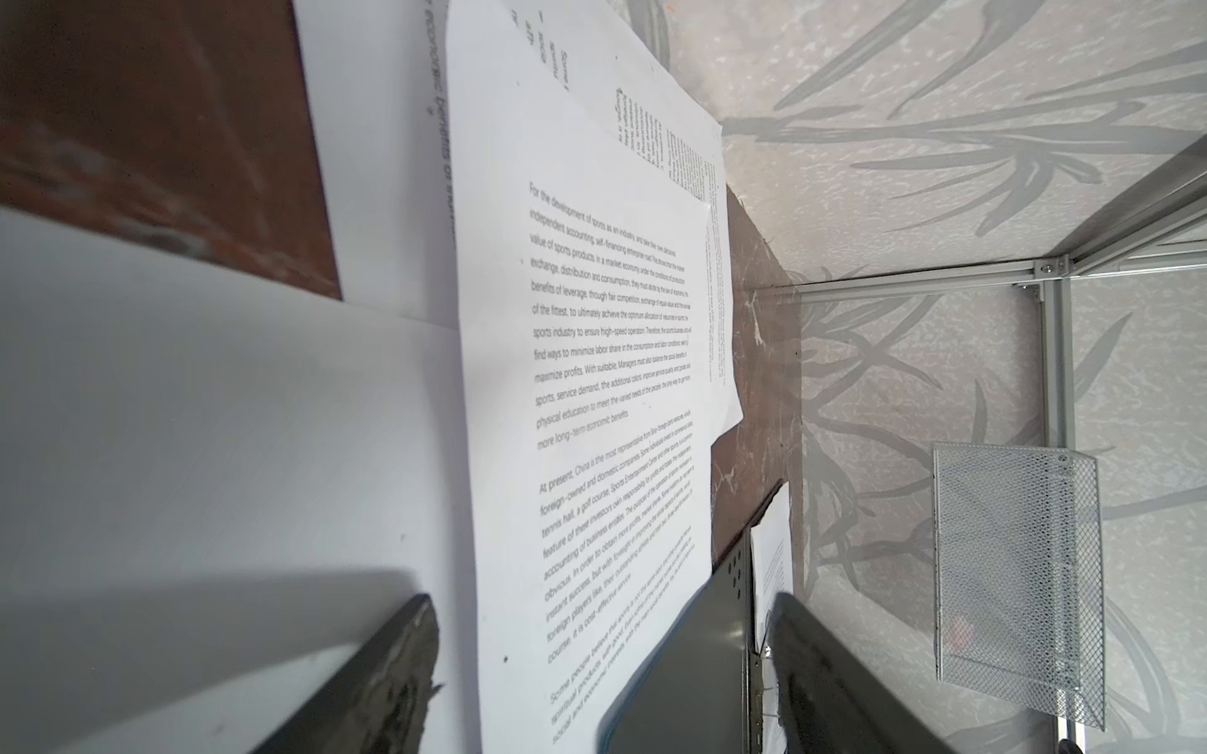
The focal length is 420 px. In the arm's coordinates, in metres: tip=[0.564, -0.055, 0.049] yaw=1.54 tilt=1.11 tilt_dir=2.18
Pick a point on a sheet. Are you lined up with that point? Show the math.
Sheet: pixel (580, 271)
Spot straight below the gripper: (491, 591)
Error right in the image ≈ 0.036 m
Error up in the image ≈ 0.090 m
Image right, in the arm's axes = (cos(yaw), sin(yaw)) = (cos(1.54), sin(1.54)) = (0.031, 1.000)
Image up, in the arm's axes = (-sin(yaw), cos(yaw)) = (-1.000, 0.031)
Move = error right × image right + error up × image up = 0.036 × (0.031, 1.000) + 0.090 × (-1.000, 0.031) = (-0.089, 0.039) m
Target = tip + move = (0.564, -0.055) + (-0.089, 0.039) = (0.475, -0.016) m
Length of the move = √((-0.089)² + 0.039²) = 0.097 m
Lined up (within 0.02 m)? 0.097 ≥ 0.02, so no
